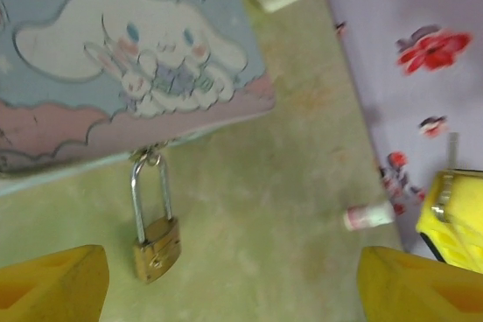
Input: Towing the small bottle located at (371, 215) and the padlock away from the lens together, is the padlock the trailing one?
Output: yes
Input: Suppose the small bottle located at (371, 215) is to be moved into the padlock's column of the photo. Is the needed shift toward the left?
Output: yes
Input: Which direction should a lid resting on the small bottle located at (371, 215) be shifted in the image to cover the padlock instead, left or right?
Output: left
